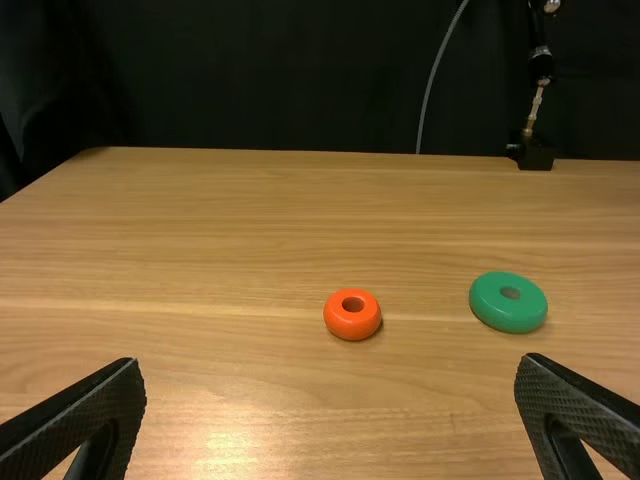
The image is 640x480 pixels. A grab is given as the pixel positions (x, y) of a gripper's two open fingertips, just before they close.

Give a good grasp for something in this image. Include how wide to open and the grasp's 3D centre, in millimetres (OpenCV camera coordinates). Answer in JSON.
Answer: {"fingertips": [[310, 318], [393, 325]], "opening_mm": 63, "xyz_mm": [22, 64, 300]}

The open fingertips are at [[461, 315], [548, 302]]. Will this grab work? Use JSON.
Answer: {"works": true}

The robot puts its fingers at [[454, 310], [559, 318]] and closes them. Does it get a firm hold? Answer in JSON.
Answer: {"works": true}

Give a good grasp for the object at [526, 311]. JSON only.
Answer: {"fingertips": [[456, 289], [558, 326]]}

